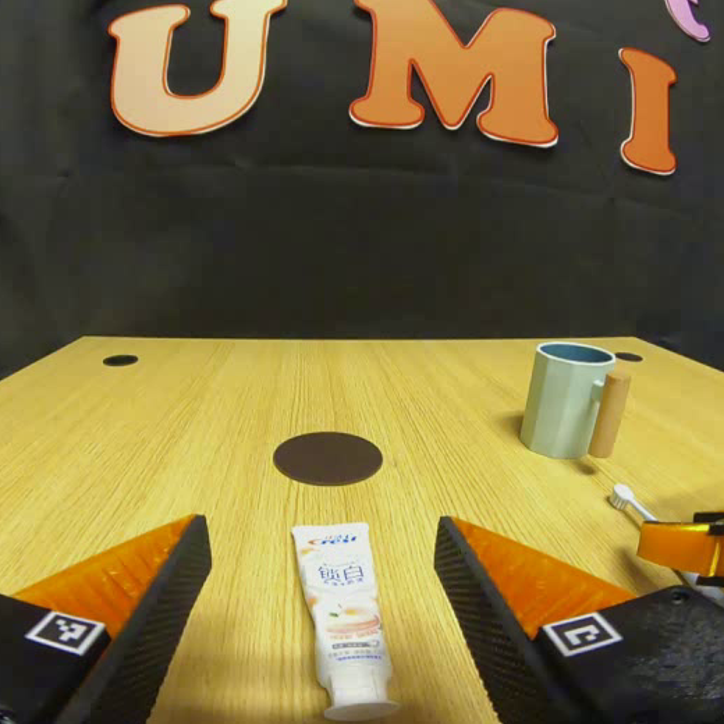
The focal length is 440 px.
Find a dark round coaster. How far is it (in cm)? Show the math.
Pixel: (326, 458)
Endpoints: (273, 459), (383, 459)
Apparent size = 383 - 273 = 110 px
True size ≈ 10.1 cm
Depth = focal length * true size / apparent size = 440 * 10.1 / 110 = 40.4 cm
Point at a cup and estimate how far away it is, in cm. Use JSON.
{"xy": [567, 397], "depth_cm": 36.6}
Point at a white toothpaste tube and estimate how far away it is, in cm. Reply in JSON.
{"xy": [343, 618], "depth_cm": 19.3}
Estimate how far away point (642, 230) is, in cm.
74.4
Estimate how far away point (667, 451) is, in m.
0.35
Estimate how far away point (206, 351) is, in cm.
71.9
